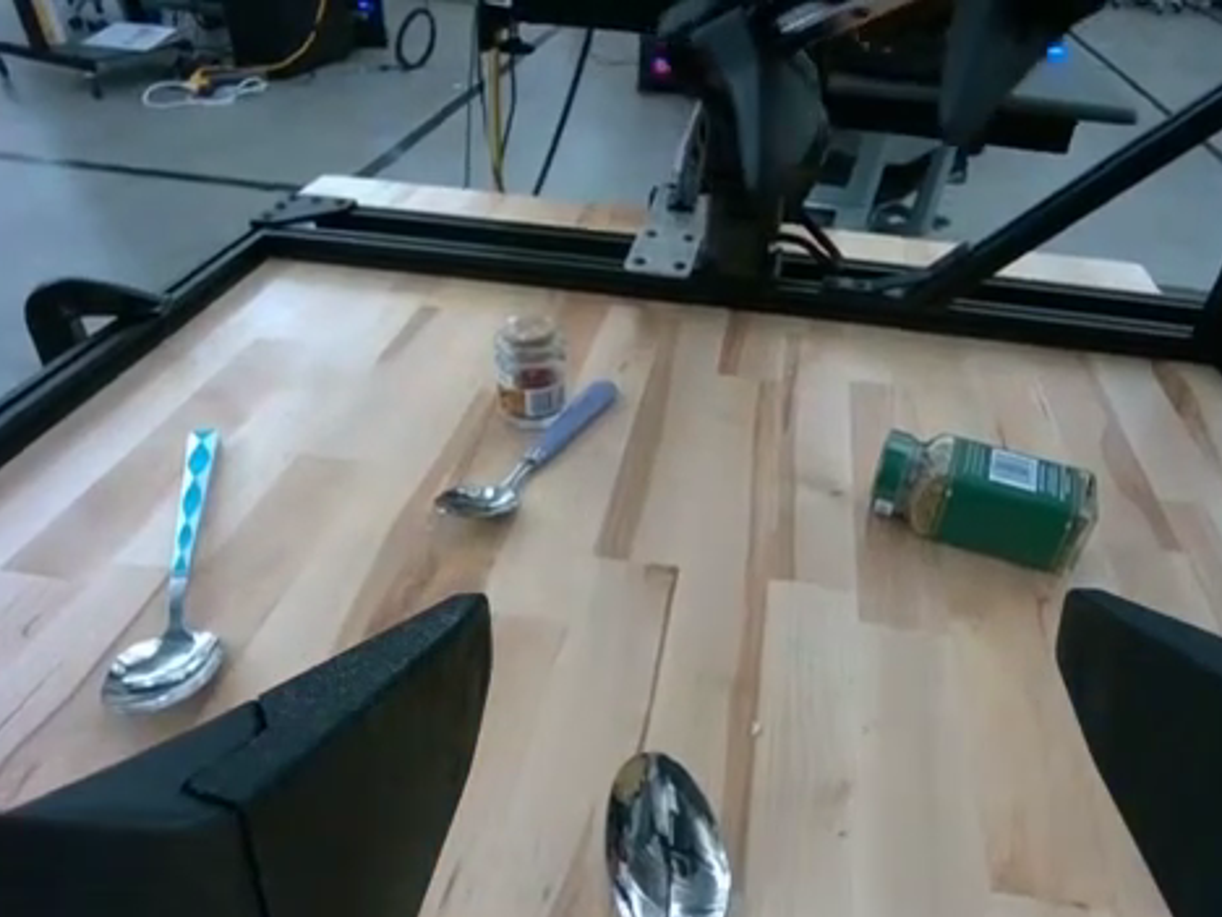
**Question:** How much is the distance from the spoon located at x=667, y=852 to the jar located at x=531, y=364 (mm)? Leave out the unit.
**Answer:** 289

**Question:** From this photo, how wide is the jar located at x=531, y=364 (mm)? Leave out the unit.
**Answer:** 38

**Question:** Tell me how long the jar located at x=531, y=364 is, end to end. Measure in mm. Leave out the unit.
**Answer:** 62

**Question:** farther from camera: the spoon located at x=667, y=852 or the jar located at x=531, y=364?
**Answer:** jar

